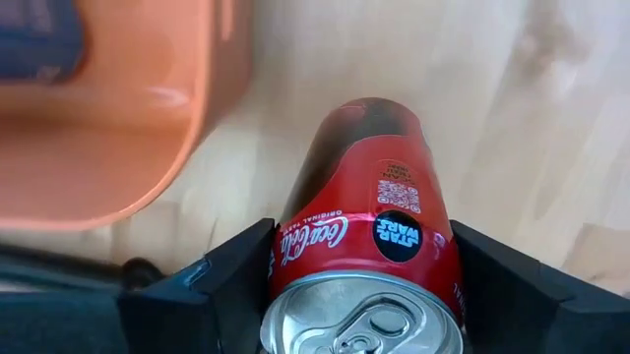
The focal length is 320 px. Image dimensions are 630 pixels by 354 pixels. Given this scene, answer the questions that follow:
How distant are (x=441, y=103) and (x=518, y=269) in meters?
0.155

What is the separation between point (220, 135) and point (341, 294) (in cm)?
16.1

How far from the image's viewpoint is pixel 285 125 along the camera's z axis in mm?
208

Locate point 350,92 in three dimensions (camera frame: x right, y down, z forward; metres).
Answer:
(0.021, -0.055, 0.202)

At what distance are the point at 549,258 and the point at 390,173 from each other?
0.215 meters

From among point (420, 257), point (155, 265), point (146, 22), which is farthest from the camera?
point (155, 265)

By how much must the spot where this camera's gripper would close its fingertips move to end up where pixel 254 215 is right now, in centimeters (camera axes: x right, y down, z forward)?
(-5.5, 0.6, 11.7)

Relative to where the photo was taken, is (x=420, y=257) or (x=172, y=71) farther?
(x=172, y=71)

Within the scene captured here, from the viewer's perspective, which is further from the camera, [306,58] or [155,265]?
[155,265]

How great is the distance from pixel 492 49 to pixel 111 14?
23.1cm

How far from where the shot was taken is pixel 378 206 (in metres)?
0.082

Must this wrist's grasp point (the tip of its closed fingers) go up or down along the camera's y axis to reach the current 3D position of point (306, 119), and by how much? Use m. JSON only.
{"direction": "up", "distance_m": 0.058}

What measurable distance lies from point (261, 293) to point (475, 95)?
0.598 feet

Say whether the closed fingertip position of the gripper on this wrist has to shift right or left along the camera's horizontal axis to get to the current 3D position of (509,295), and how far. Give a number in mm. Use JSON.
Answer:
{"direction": "right", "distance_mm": 32}

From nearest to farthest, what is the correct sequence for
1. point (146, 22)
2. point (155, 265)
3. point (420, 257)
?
point (420, 257) < point (146, 22) < point (155, 265)

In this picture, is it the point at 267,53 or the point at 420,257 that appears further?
the point at 267,53

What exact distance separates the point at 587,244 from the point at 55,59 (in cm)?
36.9

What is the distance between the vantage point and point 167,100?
201 mm

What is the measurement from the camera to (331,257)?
0.075m

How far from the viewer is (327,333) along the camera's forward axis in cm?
8.4

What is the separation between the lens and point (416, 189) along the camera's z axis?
92mm

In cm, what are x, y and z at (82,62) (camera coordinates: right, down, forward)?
(-14.6, -7.3, 19.5)

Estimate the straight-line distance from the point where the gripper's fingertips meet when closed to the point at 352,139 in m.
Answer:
0.034

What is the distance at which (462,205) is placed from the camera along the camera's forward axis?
0.223 m

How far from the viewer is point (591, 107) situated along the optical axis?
7.99 inches

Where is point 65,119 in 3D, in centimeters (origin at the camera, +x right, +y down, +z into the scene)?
(-16.3, -3.9, 20.3)

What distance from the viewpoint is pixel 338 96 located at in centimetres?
20.3
